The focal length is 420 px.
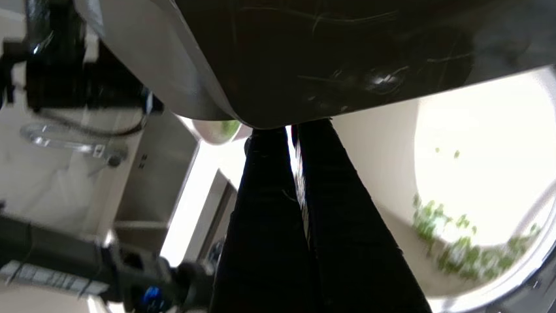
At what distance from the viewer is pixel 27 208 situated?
54.56 inches

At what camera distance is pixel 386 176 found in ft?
1.582

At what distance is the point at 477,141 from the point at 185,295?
1.757 ft

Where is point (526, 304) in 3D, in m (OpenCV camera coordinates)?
(0.156, 0.093, 0.278)

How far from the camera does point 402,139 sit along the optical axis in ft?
1.576

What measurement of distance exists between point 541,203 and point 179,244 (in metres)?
0.800

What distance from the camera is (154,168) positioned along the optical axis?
1.411 metres

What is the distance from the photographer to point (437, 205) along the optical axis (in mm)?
454

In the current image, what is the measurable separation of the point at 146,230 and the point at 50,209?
0.330 m

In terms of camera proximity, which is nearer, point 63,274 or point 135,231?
point 63,274

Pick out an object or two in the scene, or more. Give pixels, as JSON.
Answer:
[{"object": "lid", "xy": [364, 27]}]

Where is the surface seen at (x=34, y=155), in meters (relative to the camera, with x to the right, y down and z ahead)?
(-0.772, -0.004, 1.310)

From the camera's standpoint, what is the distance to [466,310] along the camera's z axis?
0.301 metres

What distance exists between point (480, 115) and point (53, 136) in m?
1.251

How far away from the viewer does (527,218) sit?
0.384m

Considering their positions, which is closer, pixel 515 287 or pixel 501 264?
pixel 515 287

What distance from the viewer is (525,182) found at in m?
0.391
